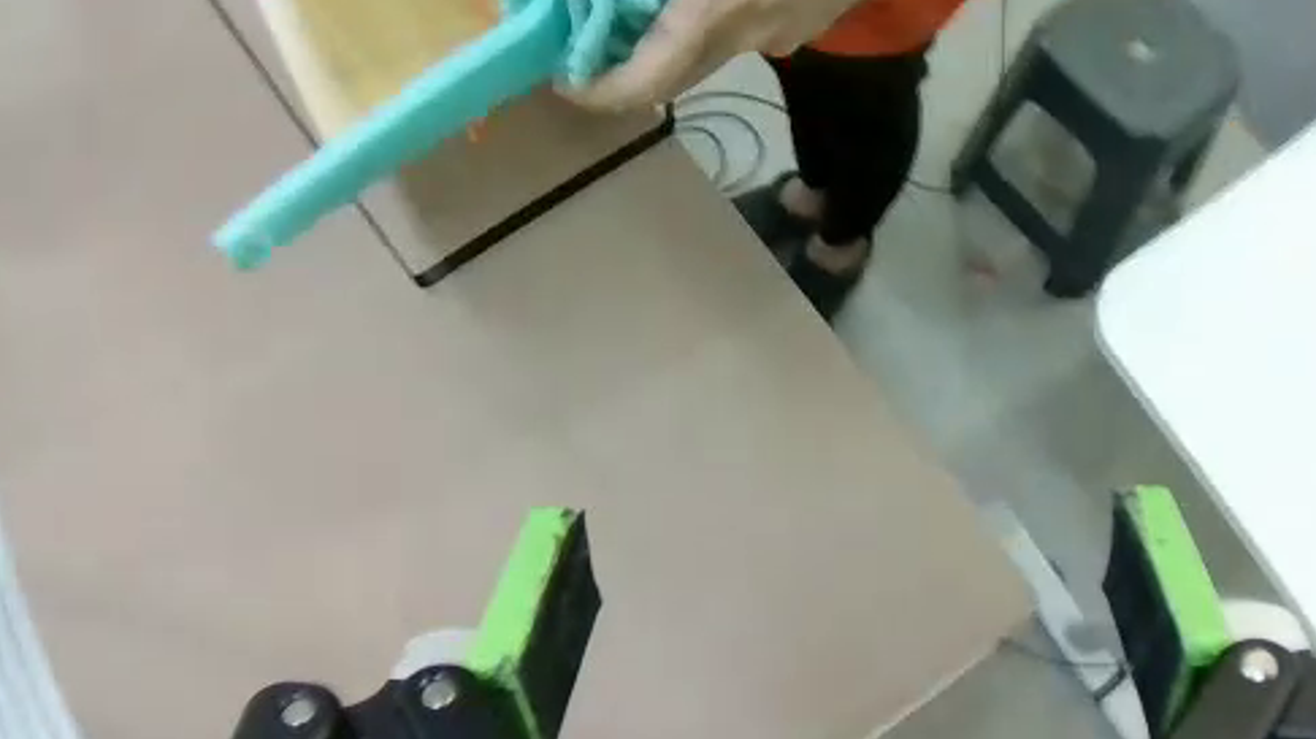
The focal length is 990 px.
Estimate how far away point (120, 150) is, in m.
0.744
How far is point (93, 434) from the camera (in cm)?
63.2
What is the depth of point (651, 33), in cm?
36.5
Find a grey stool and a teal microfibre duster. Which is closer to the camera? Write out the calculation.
Grey stool: at (1125, 60), depth ≈ 122.7 cm
Teal microfibre duster: at (583, 1), depth ≈ 35.7 cm
Depths: 35.7 < 122.7
Closer to the camera: teal microfibre duster
